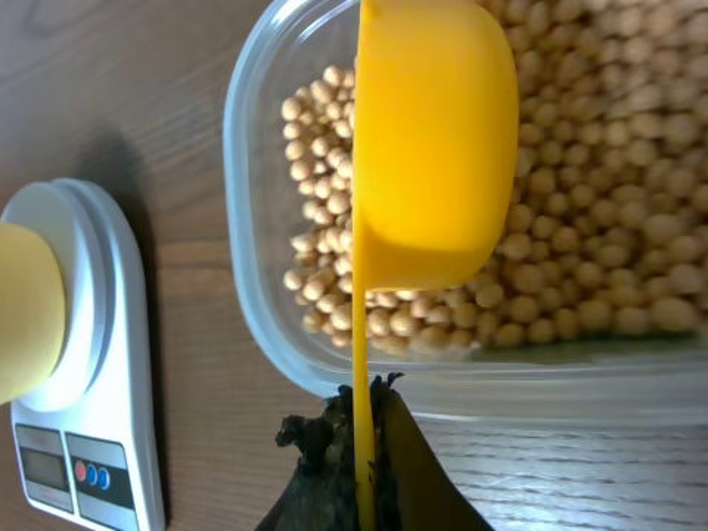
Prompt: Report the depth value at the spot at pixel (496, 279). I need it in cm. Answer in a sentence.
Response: The z-distance from the camera to the spot at pixel (496, 279) is 12.0 centimeters.

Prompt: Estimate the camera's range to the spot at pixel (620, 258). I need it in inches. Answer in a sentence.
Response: The estimated depth of the spot at pixel (620, 258) from the camera is 4.3 inches.

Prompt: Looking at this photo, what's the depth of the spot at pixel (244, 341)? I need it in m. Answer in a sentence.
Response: From where the picture was taken, the spot at pixel (244, 341) is about 0.242 meters away.

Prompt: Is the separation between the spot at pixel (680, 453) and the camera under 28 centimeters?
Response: Yes.

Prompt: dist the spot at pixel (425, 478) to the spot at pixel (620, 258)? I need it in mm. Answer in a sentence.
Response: The spot at pixel (425, 478) and the spot at pixel (620, 258) sit about 77 millimeters from each other.

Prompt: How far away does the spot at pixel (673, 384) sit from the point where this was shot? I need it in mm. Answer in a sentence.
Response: The camera is separated from the spot at pixel (673, 384) by 86 millimeters.

